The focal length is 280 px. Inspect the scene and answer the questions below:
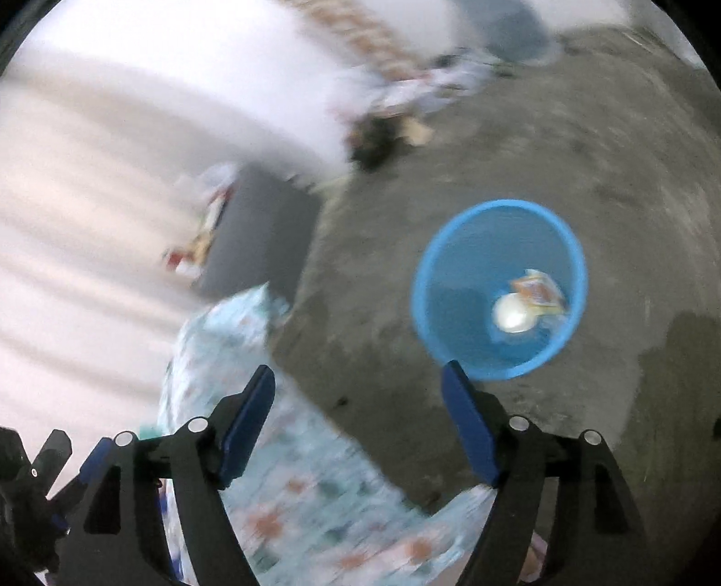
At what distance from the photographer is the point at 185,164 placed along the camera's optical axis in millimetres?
1084

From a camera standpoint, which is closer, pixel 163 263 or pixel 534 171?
pixel 534 171

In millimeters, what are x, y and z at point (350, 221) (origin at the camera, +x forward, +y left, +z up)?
(1044, 36, 271)

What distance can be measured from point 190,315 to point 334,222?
77.4 centimetres

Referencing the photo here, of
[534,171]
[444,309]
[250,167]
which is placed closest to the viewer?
[444,309]

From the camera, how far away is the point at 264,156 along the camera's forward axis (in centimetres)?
117.7

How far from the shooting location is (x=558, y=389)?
39.6 centimetres

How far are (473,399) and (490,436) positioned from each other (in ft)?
0.060

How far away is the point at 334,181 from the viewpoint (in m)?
1.259

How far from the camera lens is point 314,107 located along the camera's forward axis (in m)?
1.024

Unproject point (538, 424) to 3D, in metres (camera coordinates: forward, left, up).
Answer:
(0.399, -0.328, -0.239)

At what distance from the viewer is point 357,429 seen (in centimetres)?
71.1

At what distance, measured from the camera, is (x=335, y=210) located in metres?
1.155

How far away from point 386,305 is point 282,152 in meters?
0.844

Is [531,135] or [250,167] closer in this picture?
[531,135]

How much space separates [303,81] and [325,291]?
0.939 m

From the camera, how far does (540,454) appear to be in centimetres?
5.5

